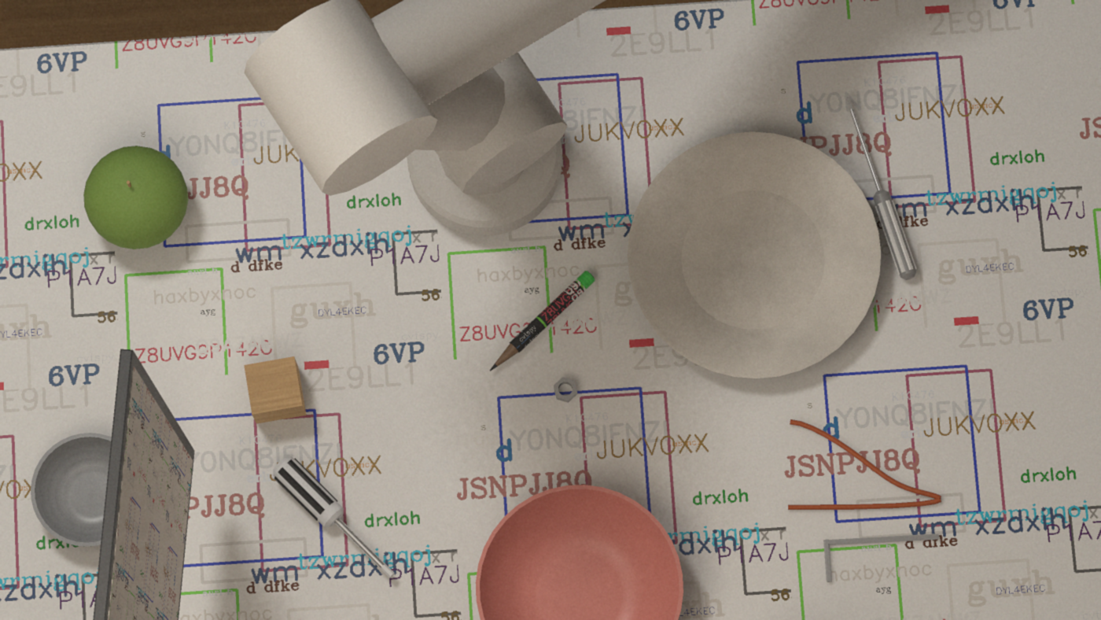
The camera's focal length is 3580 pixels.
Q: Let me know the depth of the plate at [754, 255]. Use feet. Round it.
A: 9 ft
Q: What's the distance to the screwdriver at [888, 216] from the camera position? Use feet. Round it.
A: 9 ft
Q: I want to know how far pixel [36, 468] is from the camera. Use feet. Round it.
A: 9 ft
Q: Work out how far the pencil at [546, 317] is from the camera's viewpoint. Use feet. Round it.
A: 9 ft
